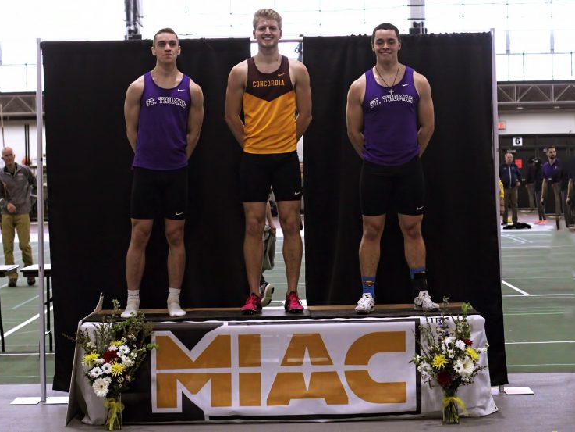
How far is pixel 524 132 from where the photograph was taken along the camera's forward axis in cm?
3269

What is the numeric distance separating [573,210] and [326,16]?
8.74 metres

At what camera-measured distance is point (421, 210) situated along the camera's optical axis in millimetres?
6168

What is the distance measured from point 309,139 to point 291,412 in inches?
78.3

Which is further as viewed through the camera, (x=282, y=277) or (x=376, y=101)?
(x=282, y=277)

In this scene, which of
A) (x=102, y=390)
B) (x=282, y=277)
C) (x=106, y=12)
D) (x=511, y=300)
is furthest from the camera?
(x=106, y=12)

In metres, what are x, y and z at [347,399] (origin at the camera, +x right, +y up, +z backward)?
(0.40, -1.22, -5.72)

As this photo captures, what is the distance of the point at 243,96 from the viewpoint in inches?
240

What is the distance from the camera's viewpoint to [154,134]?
19.7ft

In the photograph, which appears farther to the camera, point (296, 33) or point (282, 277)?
point (296, 33)

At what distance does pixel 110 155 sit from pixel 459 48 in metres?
2.68

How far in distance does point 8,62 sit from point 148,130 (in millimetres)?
24903

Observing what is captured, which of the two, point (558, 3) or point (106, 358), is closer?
point (106, 358)

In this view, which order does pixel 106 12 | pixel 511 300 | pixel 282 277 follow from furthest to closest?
pixel 106 12, pixel 282 277, pixel 511 300

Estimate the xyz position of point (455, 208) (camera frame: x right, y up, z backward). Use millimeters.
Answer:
(1247, 58, -6381)

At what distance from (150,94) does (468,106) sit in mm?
2313

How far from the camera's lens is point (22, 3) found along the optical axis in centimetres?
2456

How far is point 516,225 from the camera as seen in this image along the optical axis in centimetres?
2255

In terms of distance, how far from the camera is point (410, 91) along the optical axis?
19.7 feet

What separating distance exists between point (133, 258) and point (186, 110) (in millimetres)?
1124

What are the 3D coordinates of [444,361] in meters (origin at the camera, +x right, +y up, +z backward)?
(1.00, -0.93, -5.49)

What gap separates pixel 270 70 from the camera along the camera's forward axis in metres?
6.01

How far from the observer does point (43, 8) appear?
23920mm
